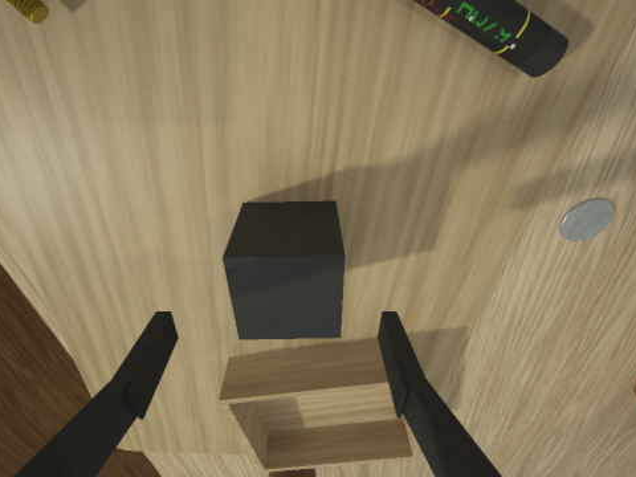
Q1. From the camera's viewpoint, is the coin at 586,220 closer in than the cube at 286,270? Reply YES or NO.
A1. NO

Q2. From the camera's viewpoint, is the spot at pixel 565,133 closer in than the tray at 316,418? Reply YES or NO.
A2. YES

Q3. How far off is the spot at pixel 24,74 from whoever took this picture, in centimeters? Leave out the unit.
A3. 12.9

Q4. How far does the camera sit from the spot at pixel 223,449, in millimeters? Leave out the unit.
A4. 302

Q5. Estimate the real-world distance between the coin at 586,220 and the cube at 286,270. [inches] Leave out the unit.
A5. 6.4

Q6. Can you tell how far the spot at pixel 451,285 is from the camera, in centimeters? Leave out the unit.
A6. 19.7

